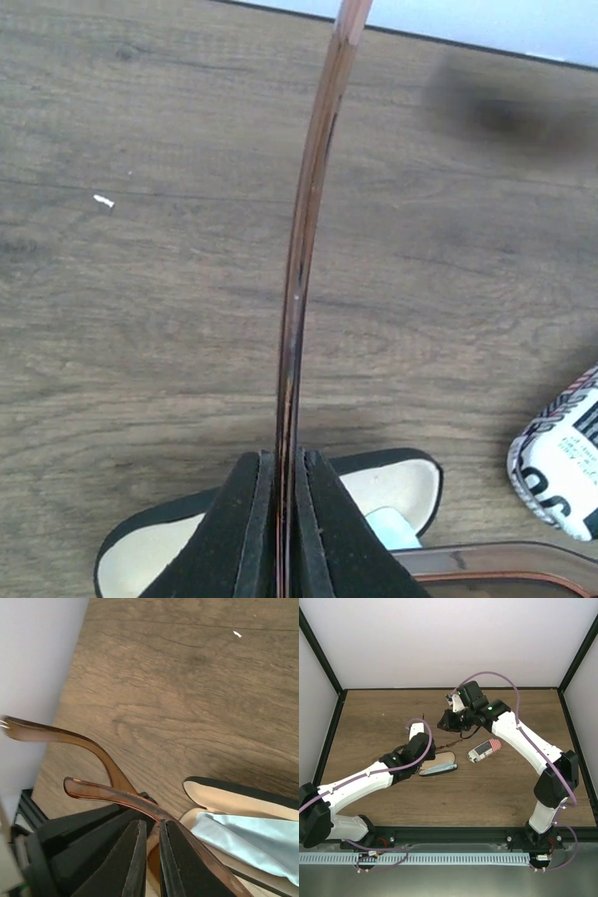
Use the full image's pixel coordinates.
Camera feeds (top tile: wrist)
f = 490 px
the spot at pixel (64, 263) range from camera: 28.4 cm
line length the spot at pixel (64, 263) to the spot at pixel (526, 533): 30.7 cm
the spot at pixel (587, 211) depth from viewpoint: 41.8 cm
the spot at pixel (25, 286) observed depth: 27.1 cm
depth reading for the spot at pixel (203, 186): 33.5 cm
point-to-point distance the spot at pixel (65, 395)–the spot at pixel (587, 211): 42.1 cm
